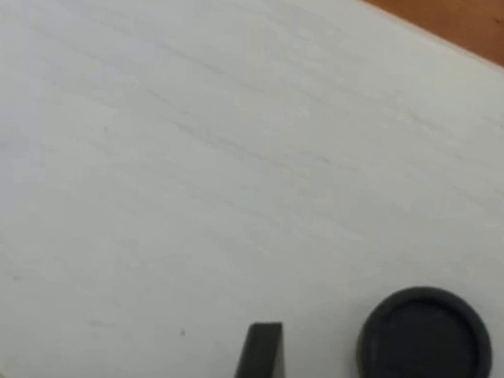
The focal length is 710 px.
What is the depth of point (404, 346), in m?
0.167
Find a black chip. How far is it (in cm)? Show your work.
Pixel: (426, 352)
Edges: (357, 353), (491, 353)
Span in pixels = 491 − 357 = 134 px
Real span ≈ 3.2 cm
Depth = focal length × real span ÷ span in pixels = 710 × 3.2 ÷ 134 = 17.0 cm
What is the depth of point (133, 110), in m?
0.183
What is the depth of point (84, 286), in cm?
16.9
